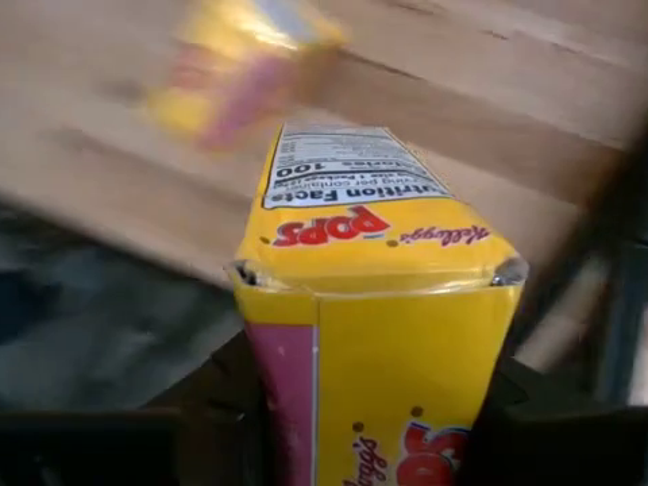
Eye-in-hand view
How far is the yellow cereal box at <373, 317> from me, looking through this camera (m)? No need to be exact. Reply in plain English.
The estimated depth of the yellow cereal box at <373, 317> from the camera is 0.06 m.
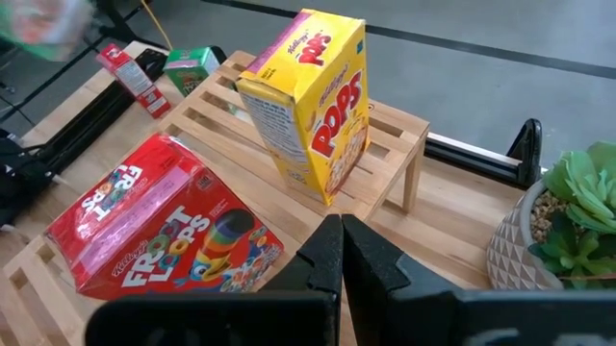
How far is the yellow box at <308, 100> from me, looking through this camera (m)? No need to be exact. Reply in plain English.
The estimated depth of the yellow box at <308, 100> from the camera is 0.16 m.
